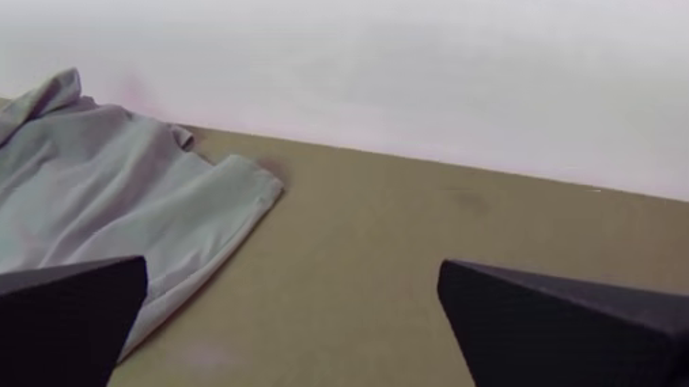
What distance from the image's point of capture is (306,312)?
35.3cm

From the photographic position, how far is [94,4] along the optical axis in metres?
0.414

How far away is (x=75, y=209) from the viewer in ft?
1.307

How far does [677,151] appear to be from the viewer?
428mm

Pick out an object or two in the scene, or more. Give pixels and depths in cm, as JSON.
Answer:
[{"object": "shirt", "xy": [53, 196], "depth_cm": 40.9}]

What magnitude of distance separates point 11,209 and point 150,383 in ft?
0.828

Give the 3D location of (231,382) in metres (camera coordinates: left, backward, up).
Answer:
(0.078, -0.312, -0.138)

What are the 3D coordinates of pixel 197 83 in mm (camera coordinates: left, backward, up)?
(155, -470, 117)

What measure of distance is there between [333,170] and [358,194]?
0.037 metres

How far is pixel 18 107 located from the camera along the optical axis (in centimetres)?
40.8

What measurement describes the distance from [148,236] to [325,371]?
0.632 ft

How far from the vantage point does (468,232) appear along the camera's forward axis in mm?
405

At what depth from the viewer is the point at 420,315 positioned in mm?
354

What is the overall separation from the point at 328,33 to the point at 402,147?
145 millimetres

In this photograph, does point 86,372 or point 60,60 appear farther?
point 60,60

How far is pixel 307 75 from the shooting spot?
1.457ft

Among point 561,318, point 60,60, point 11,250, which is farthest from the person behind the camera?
point 60,60

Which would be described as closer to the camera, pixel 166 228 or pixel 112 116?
pixel 166 228
